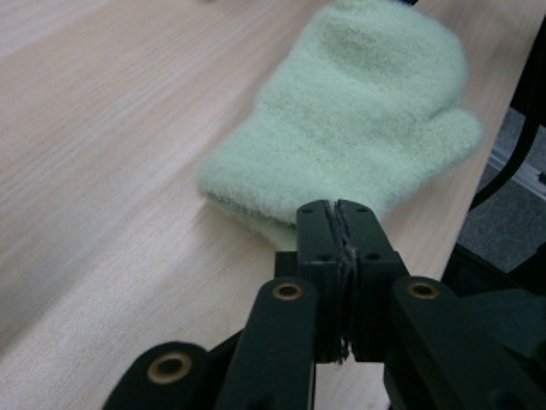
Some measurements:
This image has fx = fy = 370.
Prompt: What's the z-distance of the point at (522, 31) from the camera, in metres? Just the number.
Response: 0.245

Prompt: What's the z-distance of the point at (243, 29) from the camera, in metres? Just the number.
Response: 0.187

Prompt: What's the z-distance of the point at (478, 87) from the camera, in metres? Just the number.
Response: 0.206

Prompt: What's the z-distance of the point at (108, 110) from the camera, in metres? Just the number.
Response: 0.150

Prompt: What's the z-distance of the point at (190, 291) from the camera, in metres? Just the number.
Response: 0.125

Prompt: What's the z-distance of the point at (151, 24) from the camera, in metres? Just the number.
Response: 0.175

